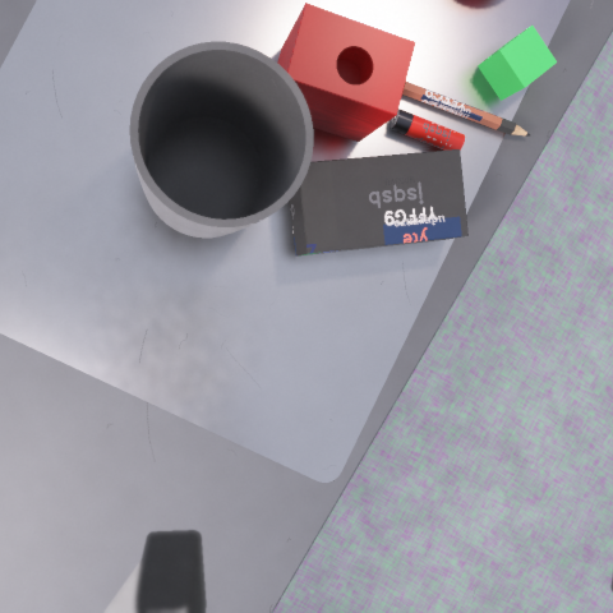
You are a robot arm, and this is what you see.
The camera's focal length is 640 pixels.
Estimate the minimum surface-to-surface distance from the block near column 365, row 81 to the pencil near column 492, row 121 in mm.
7 mm
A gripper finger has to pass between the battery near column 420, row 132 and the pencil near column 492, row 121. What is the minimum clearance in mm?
12 mm
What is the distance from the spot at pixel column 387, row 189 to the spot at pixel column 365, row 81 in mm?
69 mm
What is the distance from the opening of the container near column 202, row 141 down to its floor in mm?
109 mm
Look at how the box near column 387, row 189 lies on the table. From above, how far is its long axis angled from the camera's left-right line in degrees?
7°
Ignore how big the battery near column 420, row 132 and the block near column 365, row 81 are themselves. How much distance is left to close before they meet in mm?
17 mm
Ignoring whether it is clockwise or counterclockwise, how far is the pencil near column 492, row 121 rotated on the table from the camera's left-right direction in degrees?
17°
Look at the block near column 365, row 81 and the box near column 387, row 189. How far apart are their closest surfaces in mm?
16 mm
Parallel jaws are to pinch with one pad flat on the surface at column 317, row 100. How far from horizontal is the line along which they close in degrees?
0°
